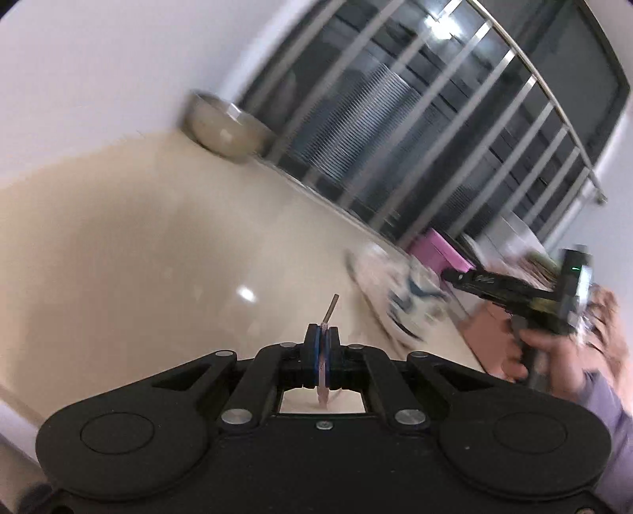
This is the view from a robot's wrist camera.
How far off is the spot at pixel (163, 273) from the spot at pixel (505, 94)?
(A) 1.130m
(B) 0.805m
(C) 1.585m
(A) 1.130m
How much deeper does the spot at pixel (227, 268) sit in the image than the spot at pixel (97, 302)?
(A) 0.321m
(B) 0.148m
(B) 0.148m
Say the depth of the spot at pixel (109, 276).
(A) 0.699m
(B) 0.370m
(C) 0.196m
(C) 0.196m
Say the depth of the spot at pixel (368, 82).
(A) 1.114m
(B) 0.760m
(B) 0.760m
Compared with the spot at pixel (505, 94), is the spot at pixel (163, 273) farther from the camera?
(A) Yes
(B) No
(B) No
